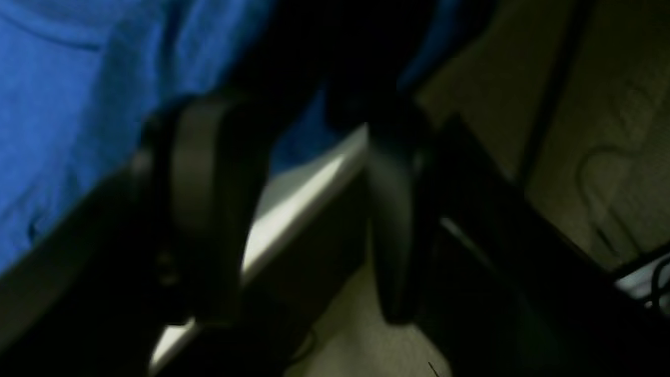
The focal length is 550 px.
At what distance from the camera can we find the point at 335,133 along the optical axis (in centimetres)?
12.3

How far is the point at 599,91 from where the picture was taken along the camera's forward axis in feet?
2.597

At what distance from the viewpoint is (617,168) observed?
0.783m

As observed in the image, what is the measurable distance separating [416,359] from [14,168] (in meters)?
0.841

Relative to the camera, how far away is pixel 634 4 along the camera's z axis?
2.465ft

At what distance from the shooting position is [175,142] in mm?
86

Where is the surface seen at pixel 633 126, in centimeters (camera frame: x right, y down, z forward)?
(41.7, -8.7, 76.4)

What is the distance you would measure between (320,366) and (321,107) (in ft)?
3.731

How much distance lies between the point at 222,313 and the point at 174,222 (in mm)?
19

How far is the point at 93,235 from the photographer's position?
0.249 ft

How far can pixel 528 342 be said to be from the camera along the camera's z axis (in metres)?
0.065

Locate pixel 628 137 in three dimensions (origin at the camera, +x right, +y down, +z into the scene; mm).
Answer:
(413, -72, 770)

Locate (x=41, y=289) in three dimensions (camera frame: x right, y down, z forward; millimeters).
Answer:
(-35, 12, 65)

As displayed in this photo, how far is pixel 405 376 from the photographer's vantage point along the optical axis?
1.030 meters

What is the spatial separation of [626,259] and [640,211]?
0.072m

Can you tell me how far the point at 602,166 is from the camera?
798 millimetres
